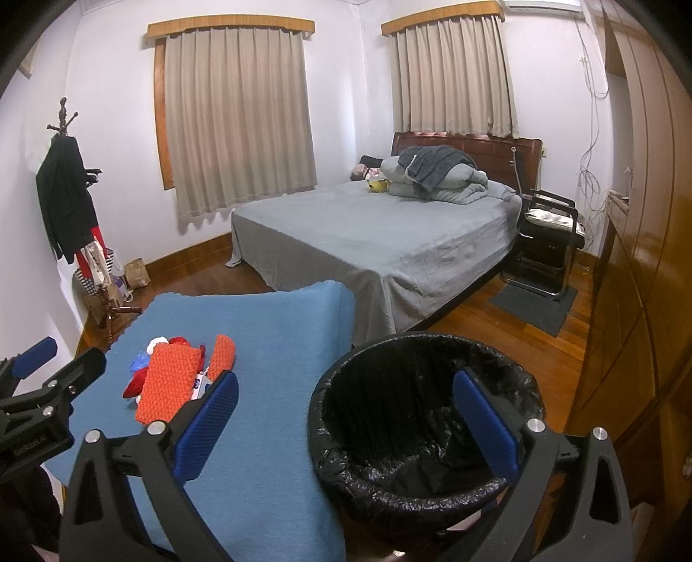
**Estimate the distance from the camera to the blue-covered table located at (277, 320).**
57.1 cm

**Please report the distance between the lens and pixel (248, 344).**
50.3 cm

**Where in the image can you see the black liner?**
(389, 432)

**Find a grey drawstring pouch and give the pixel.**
I can't see the grey drawstring pouch here.

